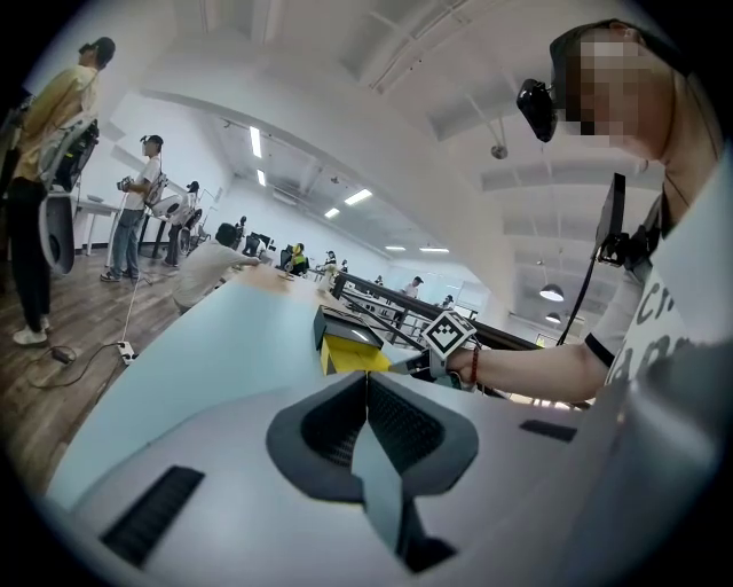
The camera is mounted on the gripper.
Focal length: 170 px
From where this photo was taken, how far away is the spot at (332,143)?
1.56 meters
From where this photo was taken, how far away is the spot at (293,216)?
5.37 meters
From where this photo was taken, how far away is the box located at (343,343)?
0.53 meters
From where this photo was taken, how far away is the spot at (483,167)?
2.42 meters
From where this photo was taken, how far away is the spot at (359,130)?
1.63 meters
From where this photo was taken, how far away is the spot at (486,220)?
3.25 meters
